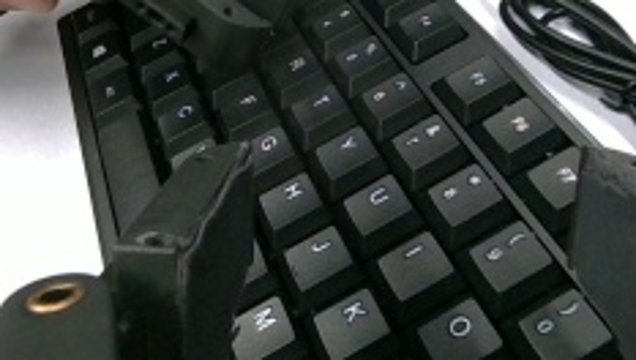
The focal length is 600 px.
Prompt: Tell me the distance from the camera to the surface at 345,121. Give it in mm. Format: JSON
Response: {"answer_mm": 167}

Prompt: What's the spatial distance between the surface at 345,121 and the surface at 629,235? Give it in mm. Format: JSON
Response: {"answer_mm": 99}

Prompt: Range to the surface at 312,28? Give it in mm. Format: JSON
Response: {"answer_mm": 190}

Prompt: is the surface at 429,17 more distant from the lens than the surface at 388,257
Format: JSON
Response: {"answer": true}

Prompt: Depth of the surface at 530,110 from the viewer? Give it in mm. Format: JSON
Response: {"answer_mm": 147}

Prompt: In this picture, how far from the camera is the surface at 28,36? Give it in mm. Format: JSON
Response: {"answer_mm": 265}

